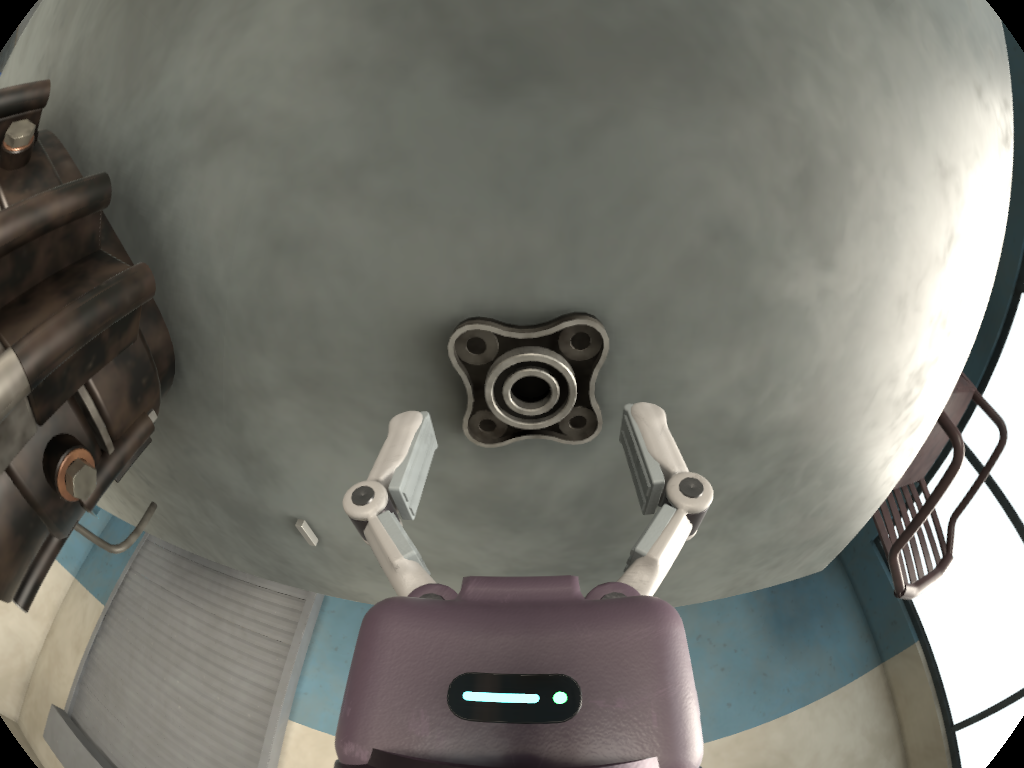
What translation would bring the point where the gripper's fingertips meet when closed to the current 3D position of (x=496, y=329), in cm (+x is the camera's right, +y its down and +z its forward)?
(-1.0, -3.3, 0.1)

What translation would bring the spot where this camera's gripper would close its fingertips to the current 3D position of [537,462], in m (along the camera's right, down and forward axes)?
(0.007, 0.020, 0.043)

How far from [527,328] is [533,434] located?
4.5 cm

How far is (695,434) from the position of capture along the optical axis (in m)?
0.151

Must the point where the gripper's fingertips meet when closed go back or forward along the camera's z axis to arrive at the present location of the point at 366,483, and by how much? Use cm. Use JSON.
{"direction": "back", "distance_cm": 2.7}

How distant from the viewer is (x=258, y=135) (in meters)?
0.085

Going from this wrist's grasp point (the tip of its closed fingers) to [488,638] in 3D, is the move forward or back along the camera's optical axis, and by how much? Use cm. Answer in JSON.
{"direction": "back", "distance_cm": 7.2}

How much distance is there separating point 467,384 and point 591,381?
4.5 centimetres

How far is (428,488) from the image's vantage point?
0.176 metres

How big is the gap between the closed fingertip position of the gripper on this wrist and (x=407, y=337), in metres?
0.054

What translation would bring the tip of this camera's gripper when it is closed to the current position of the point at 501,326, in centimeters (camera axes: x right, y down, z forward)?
(-0.8, -3.4, 0.3)

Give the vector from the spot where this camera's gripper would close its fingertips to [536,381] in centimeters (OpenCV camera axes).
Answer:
(0.4, -1.6, 1.8)

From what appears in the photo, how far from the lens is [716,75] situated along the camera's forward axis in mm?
72

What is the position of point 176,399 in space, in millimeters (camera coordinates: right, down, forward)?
(-199, 9, 154)

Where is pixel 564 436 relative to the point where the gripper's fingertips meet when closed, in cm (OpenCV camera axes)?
(1.7, 0.6, 2.9)

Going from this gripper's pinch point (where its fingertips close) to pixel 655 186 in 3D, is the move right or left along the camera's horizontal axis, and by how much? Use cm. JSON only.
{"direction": "right", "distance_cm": 3.9}

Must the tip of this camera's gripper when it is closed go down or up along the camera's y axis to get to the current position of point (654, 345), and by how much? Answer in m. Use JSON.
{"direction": "up", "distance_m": 0.029}

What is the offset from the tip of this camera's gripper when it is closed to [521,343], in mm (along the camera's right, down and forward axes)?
(-2, -29, 7)

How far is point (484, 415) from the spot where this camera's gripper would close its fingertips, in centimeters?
2.9

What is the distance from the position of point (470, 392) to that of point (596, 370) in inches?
1.82
